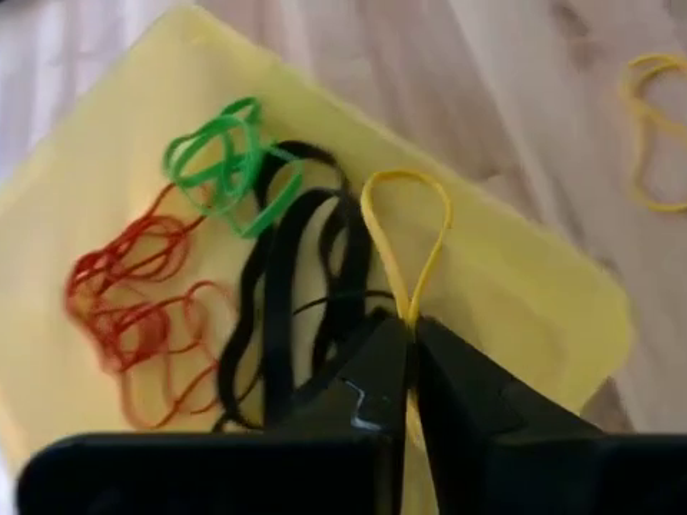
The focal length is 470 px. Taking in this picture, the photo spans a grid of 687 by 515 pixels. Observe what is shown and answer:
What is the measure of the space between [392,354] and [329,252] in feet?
0.463

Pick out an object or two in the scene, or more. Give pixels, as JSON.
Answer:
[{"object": "yellow rubber band", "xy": [405, 236]}]

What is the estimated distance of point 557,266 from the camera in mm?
192

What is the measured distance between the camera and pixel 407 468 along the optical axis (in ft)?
0.589

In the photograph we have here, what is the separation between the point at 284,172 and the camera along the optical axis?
252mm

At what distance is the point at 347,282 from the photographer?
0.679 ft

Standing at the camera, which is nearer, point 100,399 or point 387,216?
point 387,216

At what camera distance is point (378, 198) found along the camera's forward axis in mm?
233

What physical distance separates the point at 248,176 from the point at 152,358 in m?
0.108

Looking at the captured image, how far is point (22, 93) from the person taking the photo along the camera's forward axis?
1.262ft

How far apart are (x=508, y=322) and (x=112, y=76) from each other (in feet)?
1.064

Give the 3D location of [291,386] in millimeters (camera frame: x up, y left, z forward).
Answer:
(-55, 22, 199)

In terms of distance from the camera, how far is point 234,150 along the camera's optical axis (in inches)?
10.33

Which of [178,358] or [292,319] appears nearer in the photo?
[292,319]

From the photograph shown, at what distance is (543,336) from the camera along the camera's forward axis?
0.185 metres

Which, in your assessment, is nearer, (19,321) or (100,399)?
(100,399)

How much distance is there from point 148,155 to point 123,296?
0.092m

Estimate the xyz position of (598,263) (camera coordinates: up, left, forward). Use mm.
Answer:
(-3, -107, 186)
